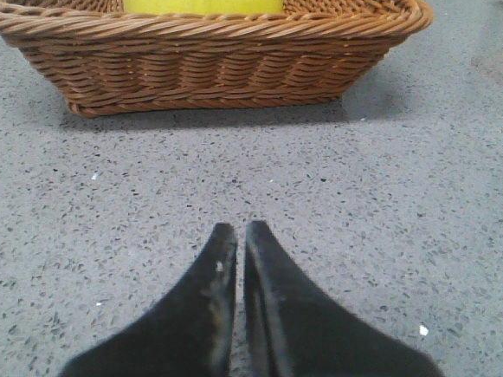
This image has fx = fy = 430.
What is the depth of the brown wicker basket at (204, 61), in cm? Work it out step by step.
Real size ≈ 20.1 cm
Opposite edges: (4, 39), (404, 39)
Size in pixels = 404 - 4 = 400 px
Distance from the camera = focal length * real size / size in pixels = 430 * 20.1 / 400 = 21.6 cm
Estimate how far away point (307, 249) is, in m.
0.177
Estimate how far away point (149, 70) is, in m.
0.229
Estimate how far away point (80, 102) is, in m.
0.243
